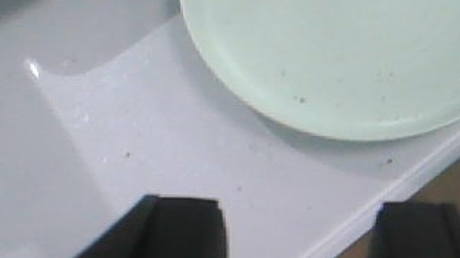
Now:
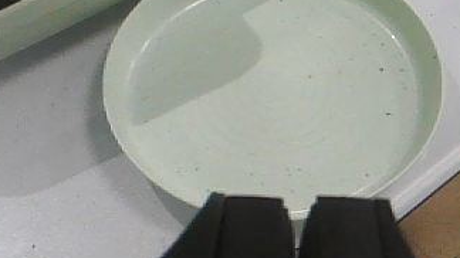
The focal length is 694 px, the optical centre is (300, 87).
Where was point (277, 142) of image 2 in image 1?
[366, 45]
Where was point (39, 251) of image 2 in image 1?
[134, 162]
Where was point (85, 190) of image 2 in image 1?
[173, 99]
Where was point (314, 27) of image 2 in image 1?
out of view
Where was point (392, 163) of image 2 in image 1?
out of view
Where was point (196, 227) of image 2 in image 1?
on the gripper
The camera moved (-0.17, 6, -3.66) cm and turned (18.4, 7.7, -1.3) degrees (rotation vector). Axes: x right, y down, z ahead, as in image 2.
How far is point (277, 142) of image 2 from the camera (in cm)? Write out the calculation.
In image 1: (366, 45)
Lens distortion: small
Without the rotation = (366, 45) rotated by (-18.4, -7.7, 1.3) degrees = (271, 273)
Shift in y = 273 − 142 = 131 px
Pixels from centre = 273 − 87 = 186 px
Depth = (focal length × move down − pixels from centre × move ahead) ÷ shift = (694 × 6 − 186 × (-3.66)) ÷ 131 = (4164 − (-680.76)) ÷ 131 = 4844.76 ÷ 131 = 37.0 cm
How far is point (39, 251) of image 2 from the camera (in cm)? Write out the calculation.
In image 1: (134, 162)
Lens distortion: small
Without the rotation = (134, 162) rotated by (-18.4, -7.7, 1.3) degrees = (5, 408)
Shift in y = 408 − 251 = 157 px
Pixels from centre = 408 − 87 = 321 px
Depth = (focal length × move down − pixels from centre × move ahead) ÷ shift = (694 × 6 − 321 × (-3.66)) ÷ 157 = (4164 − (-1174.86)) ÷ 157 = 5338.86 ÷ 157 = 34.0 cm
